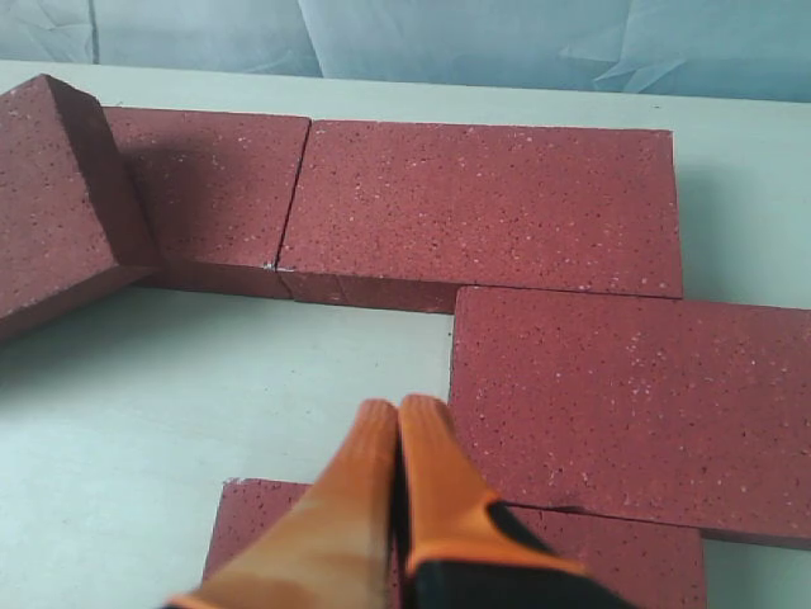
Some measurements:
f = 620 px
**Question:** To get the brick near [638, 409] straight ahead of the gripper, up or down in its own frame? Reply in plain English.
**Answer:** In gripper coordinates, pointing straight at the brick near [638, 409] requires the gripper to move down.

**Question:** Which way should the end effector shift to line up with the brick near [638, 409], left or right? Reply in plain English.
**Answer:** To center on the brick near [638, 409], the arm must translate right.

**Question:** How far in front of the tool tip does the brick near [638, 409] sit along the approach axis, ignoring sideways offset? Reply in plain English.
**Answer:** Ignoring sideways offset, the brick near [638, 409] is ahead of the fingertips along the gripper's pointing direction by 17.6 centimeters.

